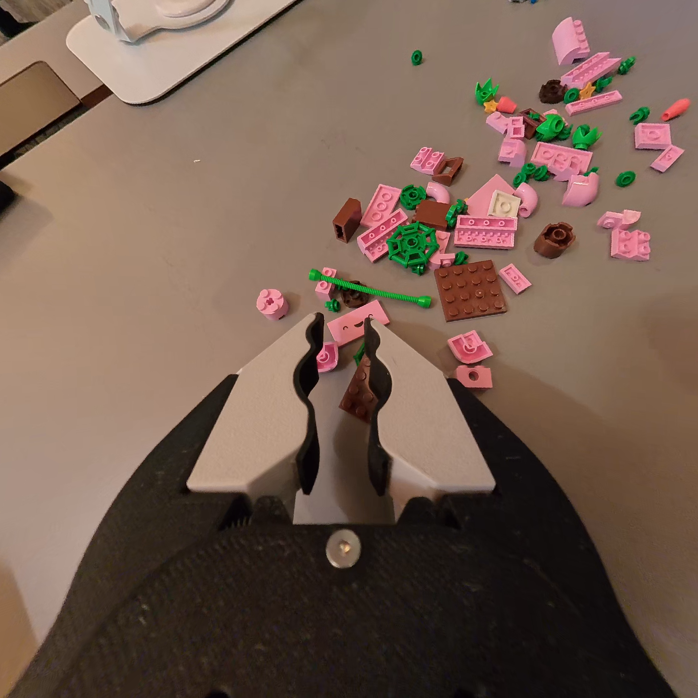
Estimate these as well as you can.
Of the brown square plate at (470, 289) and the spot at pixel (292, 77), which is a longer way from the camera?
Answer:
The spot at pixel (292, 77).
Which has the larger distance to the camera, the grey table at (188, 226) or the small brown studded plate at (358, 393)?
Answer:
The grey table.
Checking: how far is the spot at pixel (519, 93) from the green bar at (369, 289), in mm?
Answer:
About 183 millimetres.
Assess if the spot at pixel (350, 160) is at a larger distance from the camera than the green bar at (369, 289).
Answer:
Yes.
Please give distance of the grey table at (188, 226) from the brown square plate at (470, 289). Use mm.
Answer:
About 191 millimetres.
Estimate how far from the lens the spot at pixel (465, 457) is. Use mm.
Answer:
About 70 millimetres.
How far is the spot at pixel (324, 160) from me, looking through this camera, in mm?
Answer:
About 207 millimetres.
